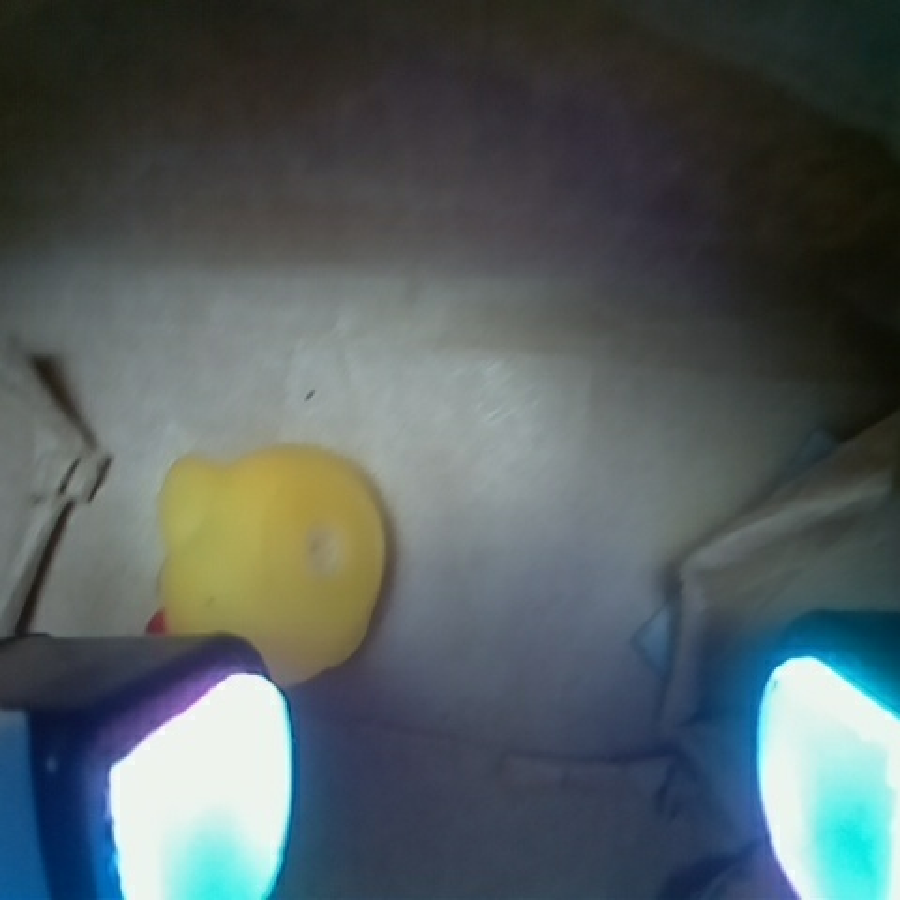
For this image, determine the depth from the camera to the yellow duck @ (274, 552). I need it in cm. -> 7.7
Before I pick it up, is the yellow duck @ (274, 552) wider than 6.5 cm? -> No.
